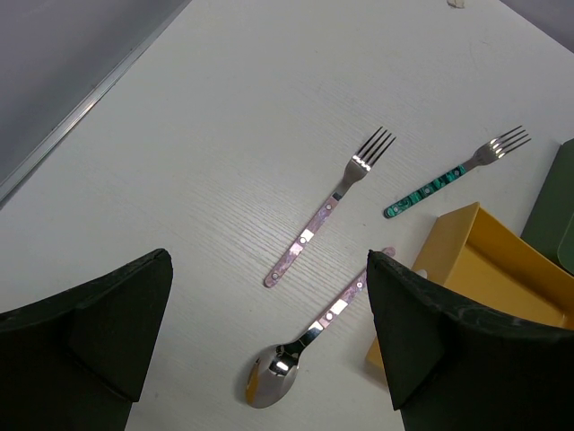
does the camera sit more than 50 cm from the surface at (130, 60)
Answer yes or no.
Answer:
no
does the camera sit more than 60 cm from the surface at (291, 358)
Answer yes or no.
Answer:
no
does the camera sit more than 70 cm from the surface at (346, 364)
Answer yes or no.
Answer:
no
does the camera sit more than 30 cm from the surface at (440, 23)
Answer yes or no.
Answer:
yes
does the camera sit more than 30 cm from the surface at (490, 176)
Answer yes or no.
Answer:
yes
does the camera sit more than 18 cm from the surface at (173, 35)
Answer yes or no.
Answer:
yes
